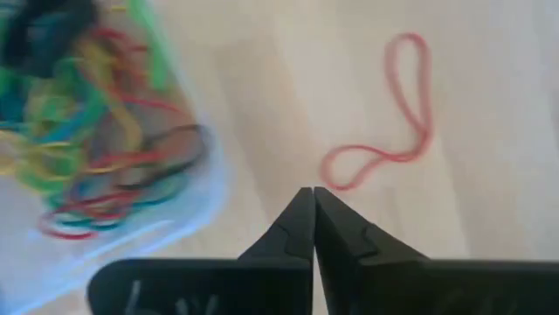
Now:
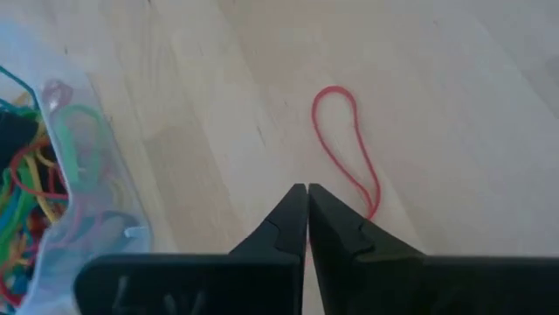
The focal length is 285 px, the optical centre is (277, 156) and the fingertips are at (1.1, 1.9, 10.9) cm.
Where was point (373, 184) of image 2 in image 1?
[425, 124]
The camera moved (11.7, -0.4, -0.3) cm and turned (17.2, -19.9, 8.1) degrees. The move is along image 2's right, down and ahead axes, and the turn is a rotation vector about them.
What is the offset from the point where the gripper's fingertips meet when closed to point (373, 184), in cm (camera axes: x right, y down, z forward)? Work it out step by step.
Match in image 1: (425, 124)
Lens distortion: small
With the camera's turn undone = (425, 124) rotated by (-17.2, 19.9, -8.1) degrees = (584, 179)
Parallax in x = 584 − 373 = 211 px
Pixels from centre = 584 − 277 = 307 px
Depth = (focal length × move right − pixels from centre × move ahead) ÷ parallax = (285 × 11.7 − 307 × (-0.3)) ÷ 211 = (3334.5 − (-92.1)) ÷ 211 = 3426.6 ÷ 211 = 16.2 cm
Right of the camera = (x − centre x) × depth ÷ focal length = (373 − 277) × 16.2 ÷ 285 = 5.5 cm
Down from the camera = (y − centre y) × depth ÷ focal length = (184 − 156) × 16.2 ÷ 285 = 1.6 cm
Offset = (right, down, depth) − fingertips = (5.5, 1.6, 16.2) − (1.1, 1.9, 10.9) = (4.4, -0.3, 5.3) cm
Between the fingers? no
